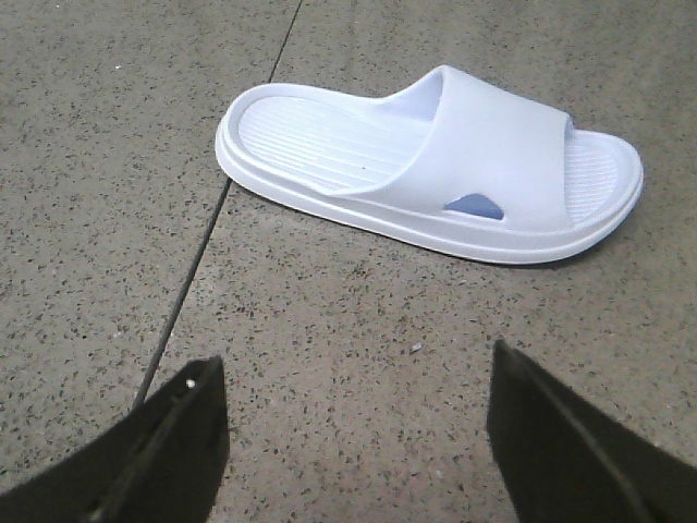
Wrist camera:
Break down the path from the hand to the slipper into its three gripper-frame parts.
Right by 5.2 cm, up by 1.5 cm, forward by 17.2 cm.
